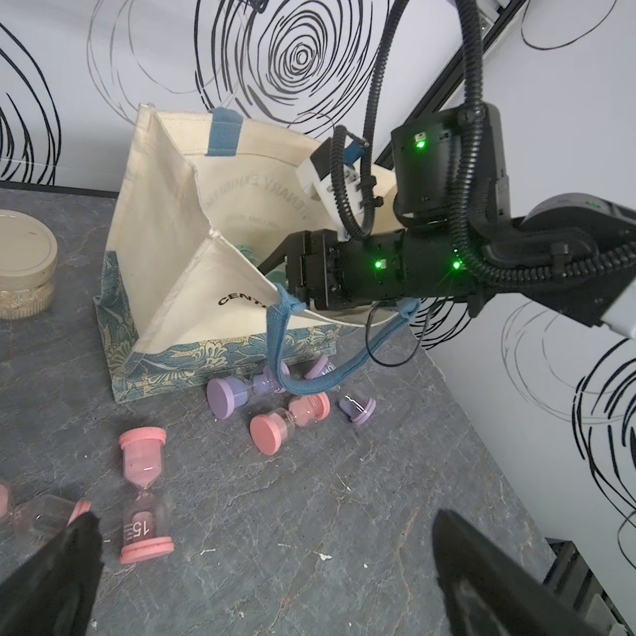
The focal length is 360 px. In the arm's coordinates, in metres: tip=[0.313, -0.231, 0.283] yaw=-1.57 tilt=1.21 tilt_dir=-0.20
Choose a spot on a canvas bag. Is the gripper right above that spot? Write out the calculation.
Canvas bag: pixel (213, 195)
Where the gripper would land: (99, 598)
Error right in the image ≈ 0.000 m
Error up in the image ≈ 0.315 m
Image right, in the arm's axes = (cos(yaw), sin(yaw)) = (cos(-1.57), sin(-1.57)) = (0.001, -1.000)
Image up, in the arm's axes = (-sin(yaw), cos(yaw)) = (1.000, 0.001)
Move = error right × image right + error up × image up = 0.000 × (0.001, -1.000) + 0.315 × (1.000, 0.001) = (0.315, 0.000) m
Target = tip + move = (0.313, -0.231) + (0.315, 0.000) = (0.628, -0.231) m
Length of the move = √(0.315² + 0.000²) = 0.315 m
Lined up (within 0.02 m)? 0.315 ≥ 0.02, so no
